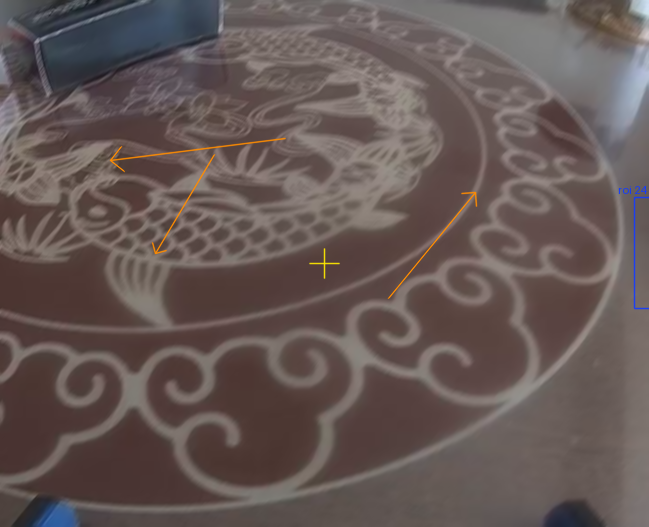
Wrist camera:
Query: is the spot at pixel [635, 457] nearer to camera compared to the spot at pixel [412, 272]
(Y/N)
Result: Y
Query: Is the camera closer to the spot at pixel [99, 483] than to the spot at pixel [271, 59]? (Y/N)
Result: Y
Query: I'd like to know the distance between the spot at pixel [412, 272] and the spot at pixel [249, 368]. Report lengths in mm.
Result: 57
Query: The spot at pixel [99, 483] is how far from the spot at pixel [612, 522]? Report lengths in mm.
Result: 124
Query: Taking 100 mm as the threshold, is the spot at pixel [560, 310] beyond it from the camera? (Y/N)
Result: Y
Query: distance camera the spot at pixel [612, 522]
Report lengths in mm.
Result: 108
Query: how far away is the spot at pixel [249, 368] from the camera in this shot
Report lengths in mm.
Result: 137
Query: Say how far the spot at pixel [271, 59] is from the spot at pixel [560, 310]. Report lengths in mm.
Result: 186
